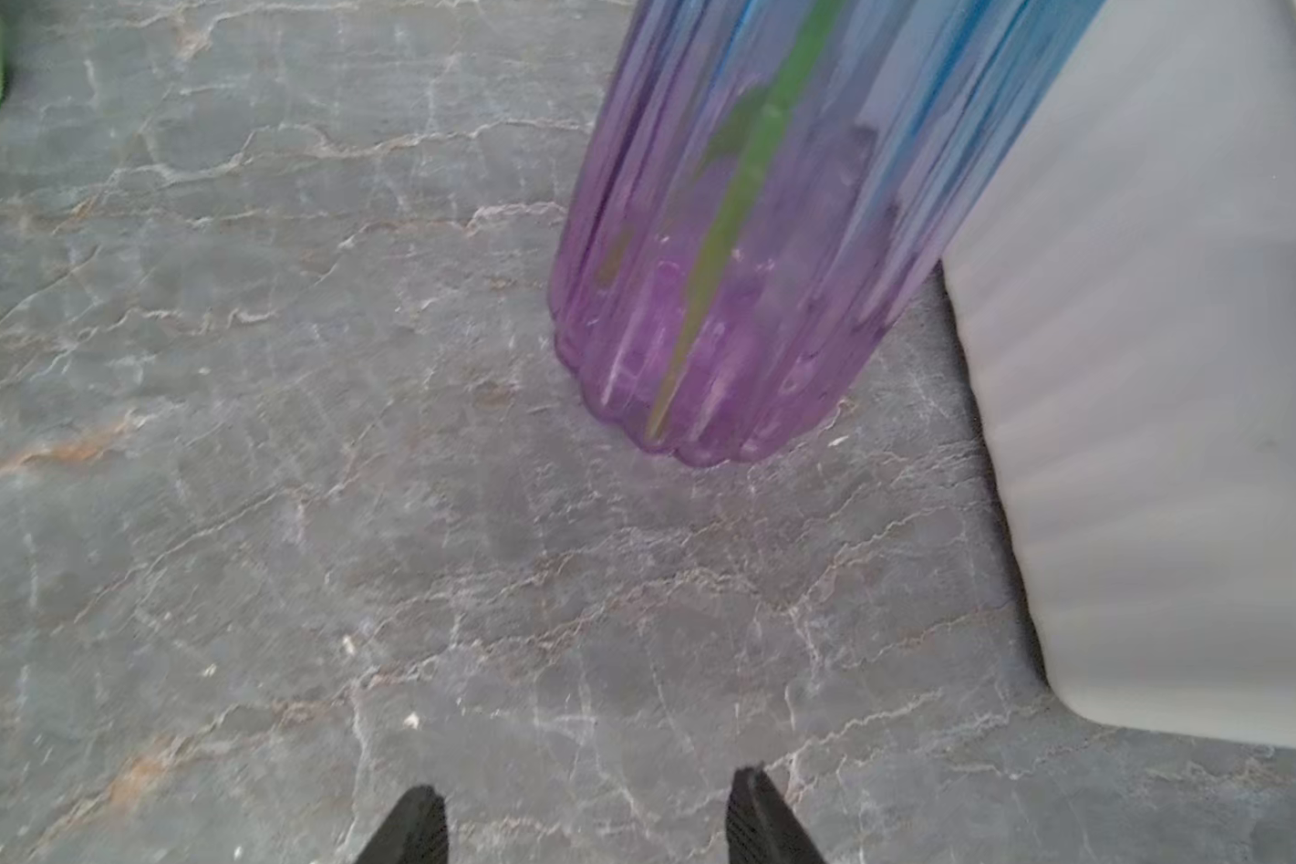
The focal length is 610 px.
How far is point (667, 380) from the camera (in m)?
0.19
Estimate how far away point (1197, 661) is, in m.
0.16
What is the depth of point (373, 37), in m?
0.27
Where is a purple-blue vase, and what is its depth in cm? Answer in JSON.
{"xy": [825, 90], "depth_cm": 11.8}
